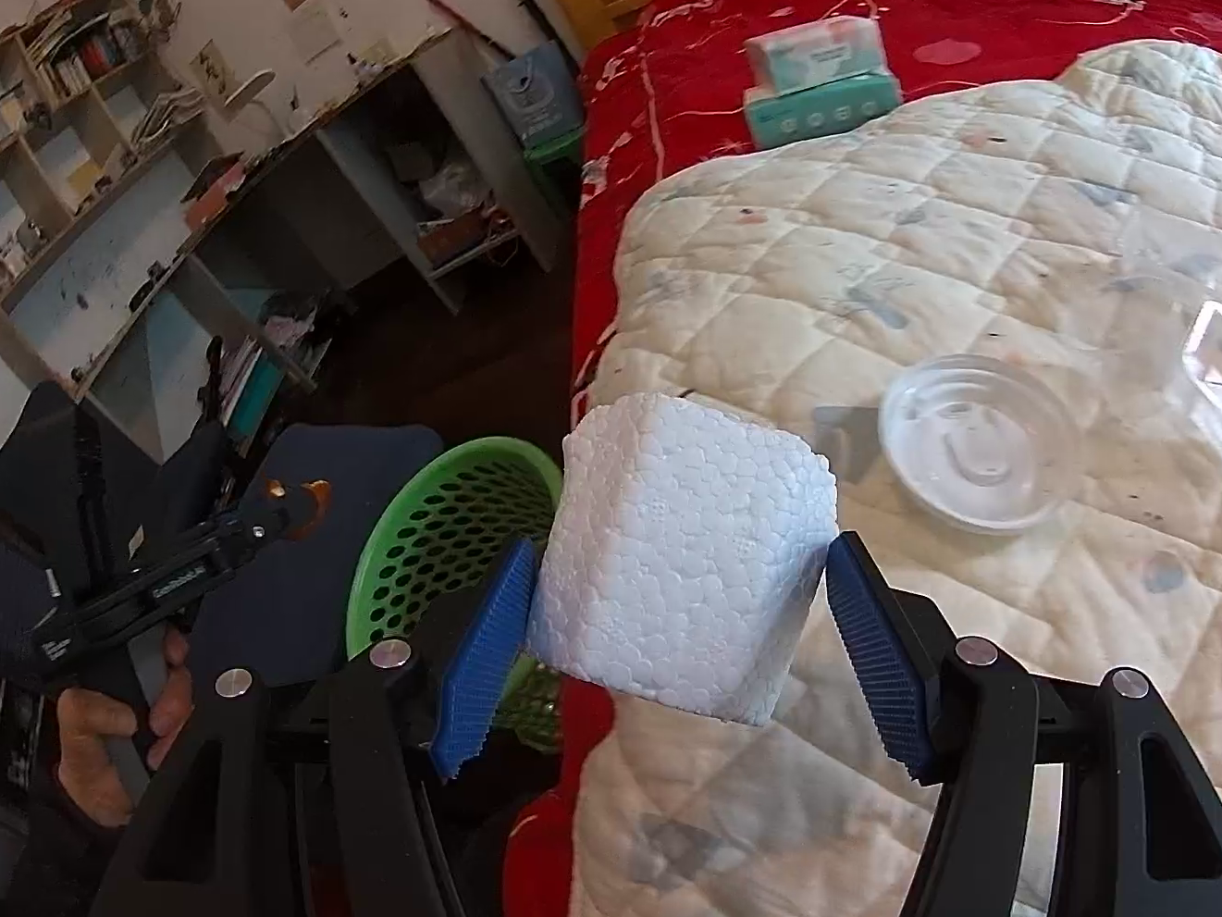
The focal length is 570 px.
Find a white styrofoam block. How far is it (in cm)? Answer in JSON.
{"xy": [689, 556], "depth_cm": 10.7}
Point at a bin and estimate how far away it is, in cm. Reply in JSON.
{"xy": [458, 528], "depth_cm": 55.0}
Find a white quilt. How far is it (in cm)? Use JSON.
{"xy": [1096, 214], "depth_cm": 29.1}
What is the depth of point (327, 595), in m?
0.478
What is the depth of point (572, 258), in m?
1.597
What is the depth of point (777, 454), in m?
0.117
